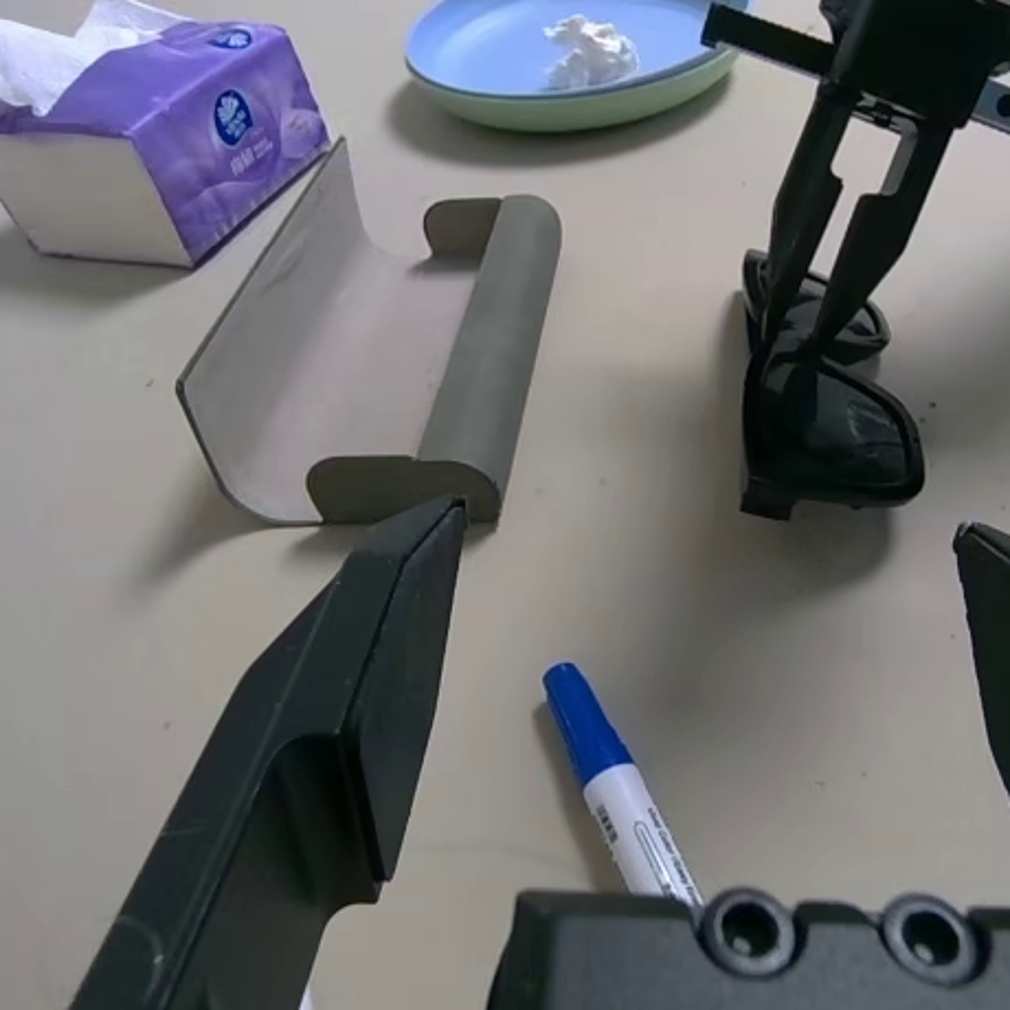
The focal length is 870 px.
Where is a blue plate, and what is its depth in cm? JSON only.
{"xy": [481, 53], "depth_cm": 51.0}
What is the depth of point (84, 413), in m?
0.322
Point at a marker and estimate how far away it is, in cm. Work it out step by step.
Position in the image: (642, 844)
Opposite edges: (589, 805), (640, 779)
Size in the image = sqrt((640 - 589)^2 + (805 - 779)^2) = 57 px
True size: about 1.3 cm
Distance from the camera = focal length * true size / size in the image = 870 * 1.3 / 57 = 19.8 cm
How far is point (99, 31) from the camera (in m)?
0.400
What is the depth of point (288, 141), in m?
0.426
